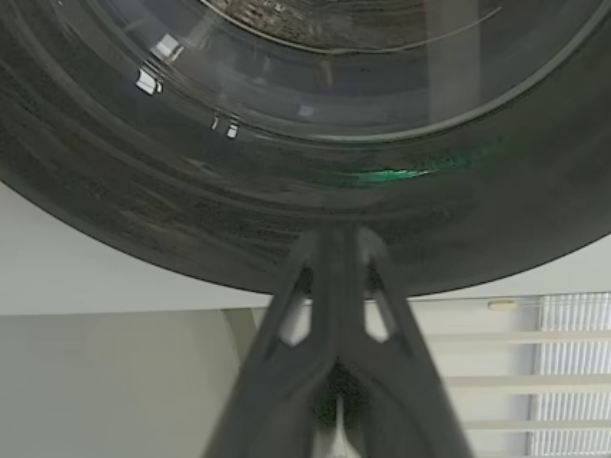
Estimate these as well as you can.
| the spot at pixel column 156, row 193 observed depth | 0.414 meters |
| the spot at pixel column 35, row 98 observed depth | 0.381 meters |
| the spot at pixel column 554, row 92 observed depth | 0.363 meters |
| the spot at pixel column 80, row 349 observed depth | 1.096 meters |
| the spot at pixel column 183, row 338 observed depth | 1.526 meters |
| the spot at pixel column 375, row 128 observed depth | 0.402 meters |
